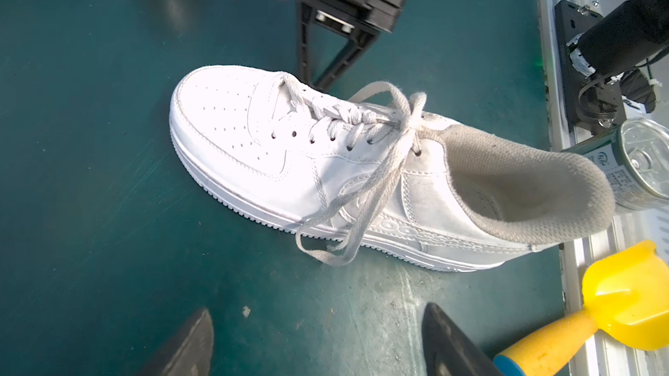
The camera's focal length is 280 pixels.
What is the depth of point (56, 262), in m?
0.185
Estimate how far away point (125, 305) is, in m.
0.184
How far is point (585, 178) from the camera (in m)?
0.152
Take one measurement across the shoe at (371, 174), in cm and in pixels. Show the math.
True size ≈ 26.7 cm
Edges: (177, 154), (613, 201)
Apparent size = √((613 - 177)² + (201 - 154)²) = 439 px
